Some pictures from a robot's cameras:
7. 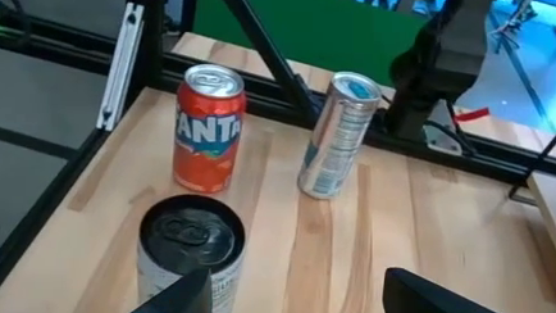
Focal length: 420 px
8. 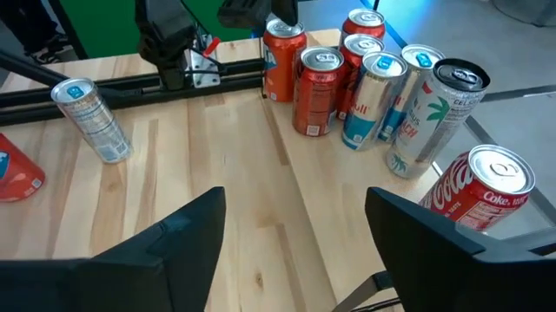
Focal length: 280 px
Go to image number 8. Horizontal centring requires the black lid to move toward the left.
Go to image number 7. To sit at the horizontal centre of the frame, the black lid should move right.
